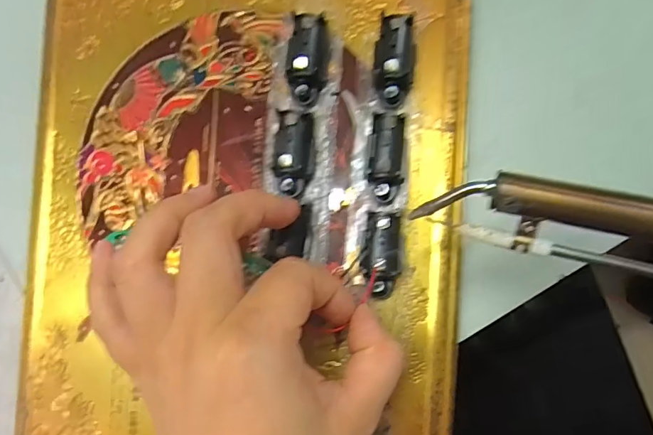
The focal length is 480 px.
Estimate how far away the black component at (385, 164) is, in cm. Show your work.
Opposite edges: (387, 113), (384, 203)
Real size ≈ 3.7 cm
Apparent size = sqrt((387 - 384)^2 + (203 - 113)^2) = 90 px
Distance from the camera = focal length * real size / apparent size = 480 * 3.7 / 90 = 19.7 cm
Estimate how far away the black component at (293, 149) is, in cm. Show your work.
Opposite edges: (302, 113), (295, 197)
Real size ≈ 3.6 cm
Apparent size = sqrt((302 - 295)^2 + (197 - 113)^2) = 84 px
Distance from the camera = focal length * real size / apparent size = 480 * 3.6 / 84 = 20.6 cm
